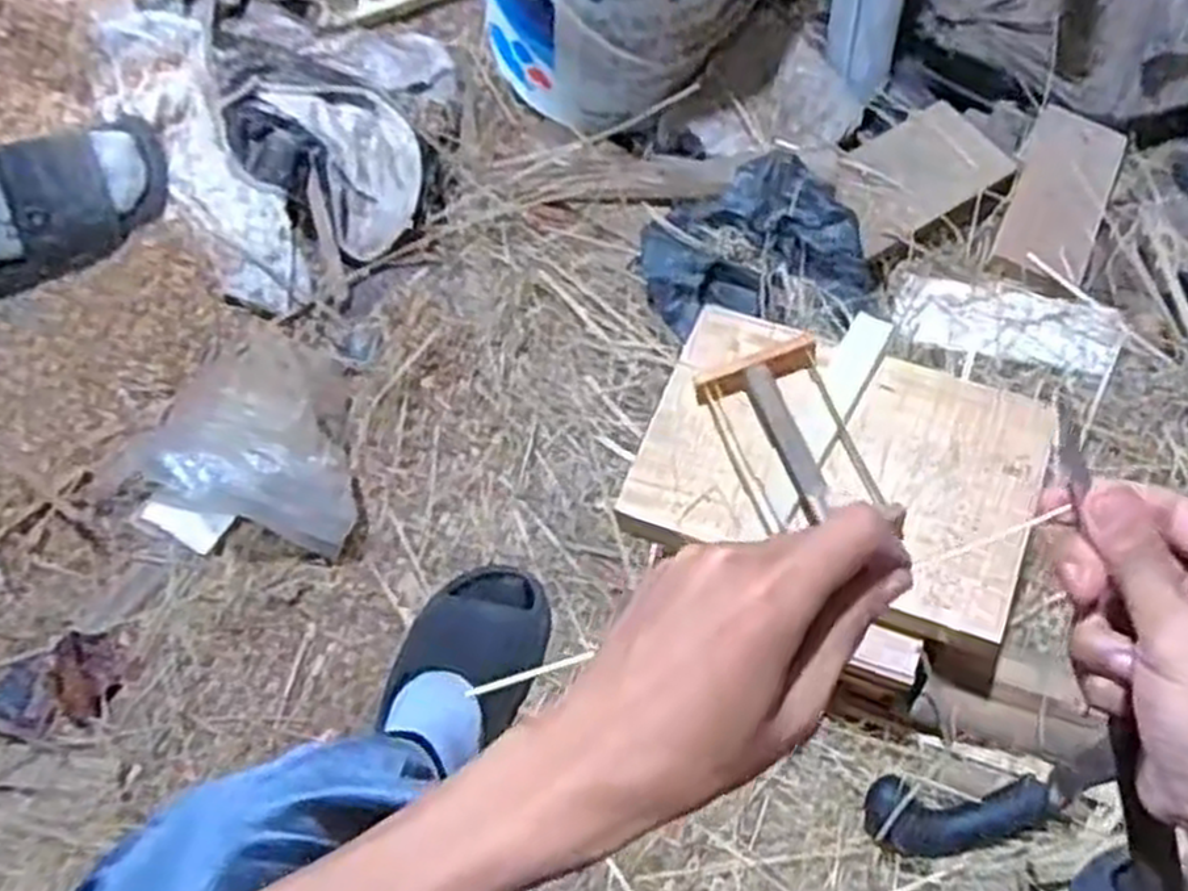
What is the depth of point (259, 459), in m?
0.825
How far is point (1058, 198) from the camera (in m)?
1.099
